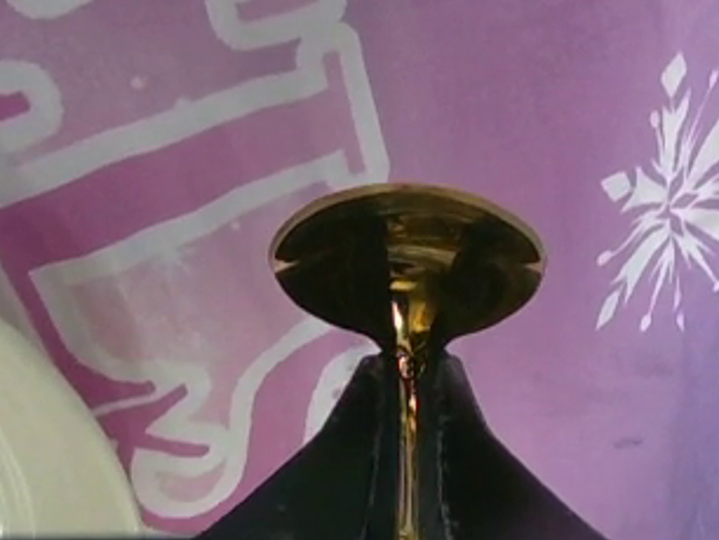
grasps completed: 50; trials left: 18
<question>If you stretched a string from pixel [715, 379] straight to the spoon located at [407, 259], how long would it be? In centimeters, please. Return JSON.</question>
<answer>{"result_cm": 17.3}</answer>
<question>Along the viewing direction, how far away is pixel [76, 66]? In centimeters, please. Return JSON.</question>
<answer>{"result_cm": 15.0}</answer>
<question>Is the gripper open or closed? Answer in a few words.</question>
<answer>Closed, or nearly so</answer>
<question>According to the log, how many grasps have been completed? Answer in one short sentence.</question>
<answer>The log says 50 grasps have been completed.</answer>
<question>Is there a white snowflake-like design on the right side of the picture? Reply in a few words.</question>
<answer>Yes, there is</answer>
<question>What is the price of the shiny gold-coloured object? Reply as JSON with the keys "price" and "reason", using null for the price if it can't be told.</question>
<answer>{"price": null, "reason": "The photo does not show what it costs."}</answer>
